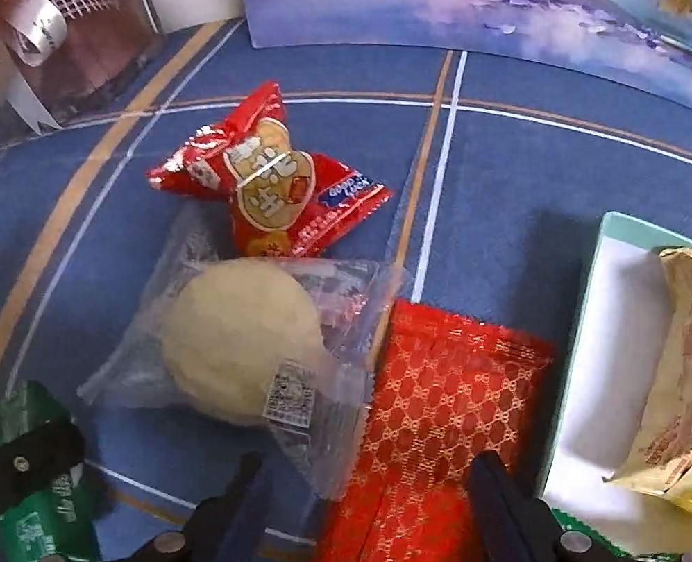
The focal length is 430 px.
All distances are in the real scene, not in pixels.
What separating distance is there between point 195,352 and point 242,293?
0.079ft

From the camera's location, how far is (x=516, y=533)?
68 mm

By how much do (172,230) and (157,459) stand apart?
110 mm

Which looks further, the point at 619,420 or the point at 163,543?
the point at 619,420

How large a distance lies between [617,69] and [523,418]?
0.245 metres

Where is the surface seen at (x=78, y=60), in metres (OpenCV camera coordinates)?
(-0.220, -0.193, 0.268)

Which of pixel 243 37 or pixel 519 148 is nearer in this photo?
pixel 519 148

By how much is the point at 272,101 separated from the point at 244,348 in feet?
0.352

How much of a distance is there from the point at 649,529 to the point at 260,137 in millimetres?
197

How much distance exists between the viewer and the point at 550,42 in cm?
22.6

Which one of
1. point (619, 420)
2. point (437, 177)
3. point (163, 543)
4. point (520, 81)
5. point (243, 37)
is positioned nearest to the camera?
point (163, 543)

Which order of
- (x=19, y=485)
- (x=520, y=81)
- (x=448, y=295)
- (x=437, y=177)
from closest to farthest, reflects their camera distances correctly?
(x=19, y=485)
(x=448, y=295)
(x=437, y=177)
(x=520, y=81)

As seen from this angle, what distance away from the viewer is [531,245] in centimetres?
16.8

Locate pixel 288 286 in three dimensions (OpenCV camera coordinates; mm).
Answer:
(-19, 2, 139)

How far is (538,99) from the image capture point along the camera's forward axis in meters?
0.220

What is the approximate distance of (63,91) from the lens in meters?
0.283

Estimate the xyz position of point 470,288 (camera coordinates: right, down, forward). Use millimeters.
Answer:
(48, 2, 162)

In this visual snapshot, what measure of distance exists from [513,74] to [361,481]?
0.248 m

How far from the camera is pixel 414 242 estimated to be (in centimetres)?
17.7

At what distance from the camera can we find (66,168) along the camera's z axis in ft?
0.875

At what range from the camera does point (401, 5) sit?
24.2 cm

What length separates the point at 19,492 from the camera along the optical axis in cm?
9.2
